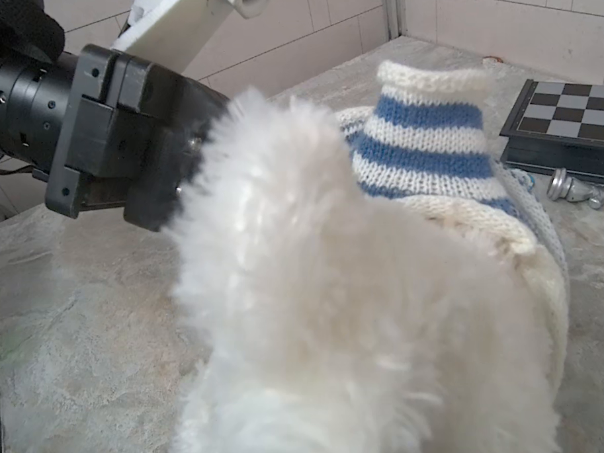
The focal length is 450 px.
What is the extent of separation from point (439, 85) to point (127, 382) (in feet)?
1.11

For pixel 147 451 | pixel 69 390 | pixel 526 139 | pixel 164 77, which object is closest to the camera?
pixel 164 77

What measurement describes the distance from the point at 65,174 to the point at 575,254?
0.38 m

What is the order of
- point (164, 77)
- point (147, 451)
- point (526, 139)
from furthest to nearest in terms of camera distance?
1. point (526, 139)
2. point (147, 451)
3. point (164, 77)

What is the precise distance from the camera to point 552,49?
23.72 inches

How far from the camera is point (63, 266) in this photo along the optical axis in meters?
0.51

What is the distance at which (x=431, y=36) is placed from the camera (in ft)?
2.60

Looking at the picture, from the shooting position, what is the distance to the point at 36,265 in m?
0.53

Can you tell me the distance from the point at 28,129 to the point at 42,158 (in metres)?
0.01

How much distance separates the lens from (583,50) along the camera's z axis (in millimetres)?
567

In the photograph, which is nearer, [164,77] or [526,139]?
[164,77]

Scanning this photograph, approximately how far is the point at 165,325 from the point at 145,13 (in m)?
0.27

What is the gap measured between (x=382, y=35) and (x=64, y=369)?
2.435 ft

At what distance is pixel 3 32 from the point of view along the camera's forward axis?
20.6 centimetres

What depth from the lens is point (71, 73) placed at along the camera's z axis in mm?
206

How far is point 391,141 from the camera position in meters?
0.17

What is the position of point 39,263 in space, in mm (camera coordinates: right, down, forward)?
(-297, 37, 530)

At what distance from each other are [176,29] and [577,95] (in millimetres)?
447

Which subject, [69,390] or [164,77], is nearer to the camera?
[164,77]

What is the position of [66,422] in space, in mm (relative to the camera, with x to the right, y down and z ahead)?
(-181, 140, 368)

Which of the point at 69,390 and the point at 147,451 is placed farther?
the point at 69,390

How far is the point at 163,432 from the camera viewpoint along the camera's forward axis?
341mm

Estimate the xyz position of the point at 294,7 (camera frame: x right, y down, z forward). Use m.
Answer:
(-0.014, -0.354, 0.754)
